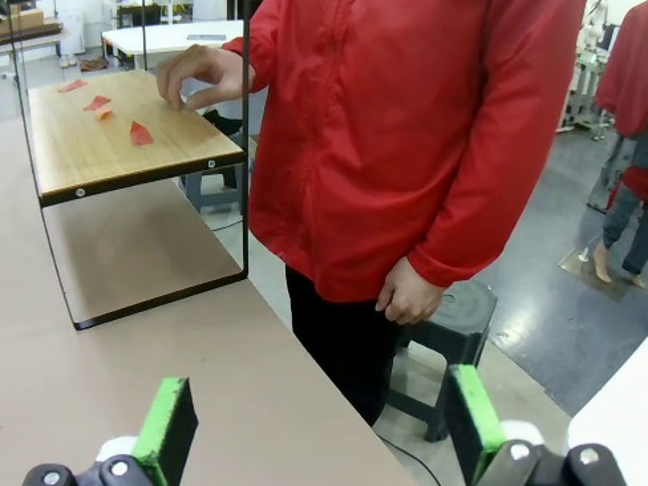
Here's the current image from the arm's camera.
Prompt: Distance of the shelf at (x=129, y=148) from camera < 26 cm? Answer yes or no.
Response: no

Prompt: Estimate depth: point (x=82, y=417). In centimeters, please.
Response: 36.9

Prompt: I'd like to know the distance between point (x=157, y=446) and the shelf at (x=129, y=148). In centimeters, please.
Response: 41.5

